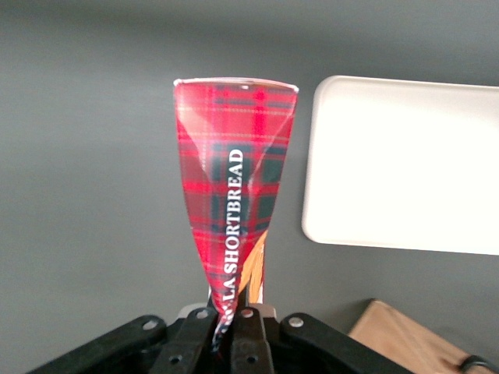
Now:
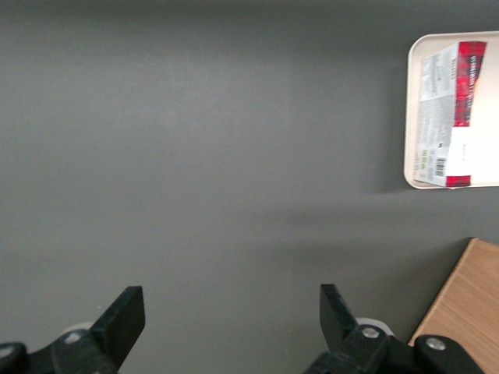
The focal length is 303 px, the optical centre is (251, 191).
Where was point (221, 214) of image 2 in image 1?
[105, 246]
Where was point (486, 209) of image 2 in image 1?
[394, 271]
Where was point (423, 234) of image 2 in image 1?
[324, 291]
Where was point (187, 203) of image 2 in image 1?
[68, 231]
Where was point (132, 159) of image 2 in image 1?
[9, 177]
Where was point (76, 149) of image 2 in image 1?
out of view
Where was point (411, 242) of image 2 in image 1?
[310, 298]
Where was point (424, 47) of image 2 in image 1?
[335, 86]
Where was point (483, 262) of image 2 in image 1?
[377, 332]
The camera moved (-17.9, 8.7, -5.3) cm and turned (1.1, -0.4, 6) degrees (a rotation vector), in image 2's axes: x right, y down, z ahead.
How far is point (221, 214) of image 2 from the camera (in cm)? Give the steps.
Same point in image 1: (105, 246)
Lens distortion: small
Corrected for the turn = (105, 246) rotated by (-1.1, 0.4, -6) degrees = (114, 267)
Parallax in x = 114 − 221 = -107 px
Pixels from centre = 114 − 251 = -137 px
Depth = (focal length × move right − pixels from centre × move ahead) ÷ parallax = (303 × (-17.9) − (-137) × (-5.3)) ÷ (-107) = (-5423.7 − 726.1) ÷ (-107) = -6149.8 ÷ (-107) = 57.5 cm
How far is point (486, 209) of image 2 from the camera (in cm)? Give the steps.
Same point in image 1: (394, 271)
Lens distortion: small
Corrected for the turn = (394, 271) rotated by (-1.1, 0.4, -6) degrees = (405, 262)
Parallax in x = 405 − 486 = -81 px
Pixels from centre = 405 − 251 = 154 px
Depth = (focal length × move right − pixels from centre × move ahead) ÷ parallax = (303 × (-17.9) − 154 × (-5.3)) ÷ (-81) = (-5423.7 − (-816.2)) ÷ (-81) = -4607.5 ÷ (-81) = 56.9 cm
